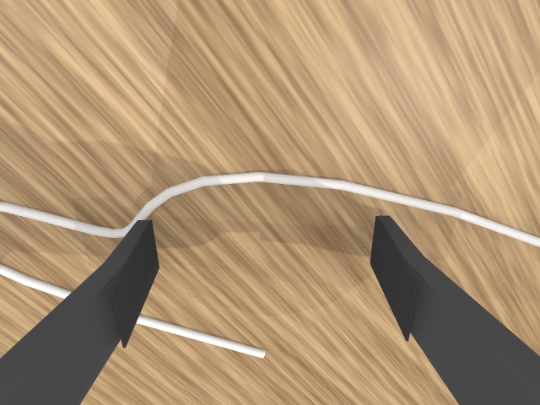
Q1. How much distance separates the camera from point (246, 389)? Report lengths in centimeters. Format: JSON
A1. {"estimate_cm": 18.4}

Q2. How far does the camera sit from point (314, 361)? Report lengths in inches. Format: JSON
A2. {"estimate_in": 7.0}

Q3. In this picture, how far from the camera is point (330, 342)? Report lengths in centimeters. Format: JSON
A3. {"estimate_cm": 17.1}

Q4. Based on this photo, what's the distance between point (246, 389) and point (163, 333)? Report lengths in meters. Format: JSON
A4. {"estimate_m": 0.052}

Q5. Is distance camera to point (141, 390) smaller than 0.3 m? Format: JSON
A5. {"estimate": true}

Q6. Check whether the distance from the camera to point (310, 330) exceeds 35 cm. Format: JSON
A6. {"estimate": false}

